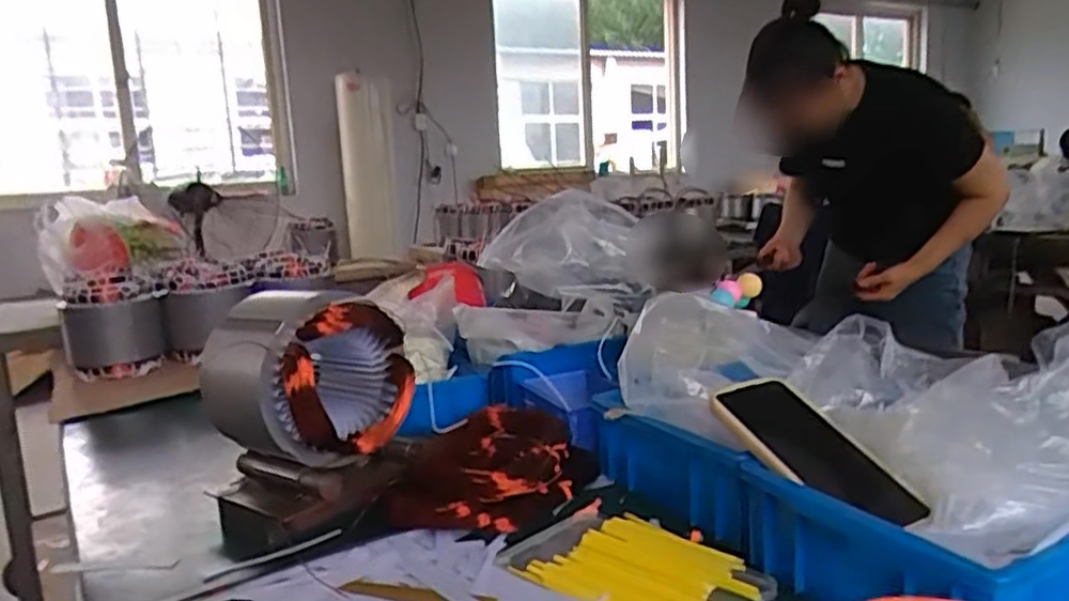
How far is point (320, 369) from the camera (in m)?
0.63
